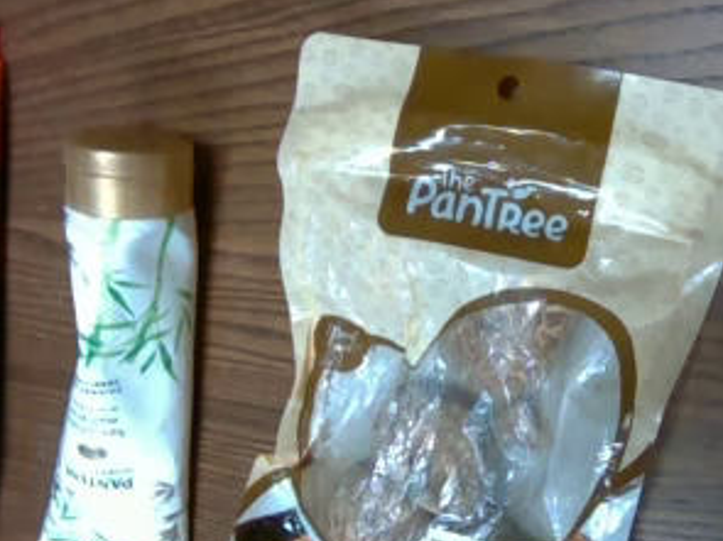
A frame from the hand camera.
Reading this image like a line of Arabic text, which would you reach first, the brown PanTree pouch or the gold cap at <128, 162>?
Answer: the brown PanTree pouch
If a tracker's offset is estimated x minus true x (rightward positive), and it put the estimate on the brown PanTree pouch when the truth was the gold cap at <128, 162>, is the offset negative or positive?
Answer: positive
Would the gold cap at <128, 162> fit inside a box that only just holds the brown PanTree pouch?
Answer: yes
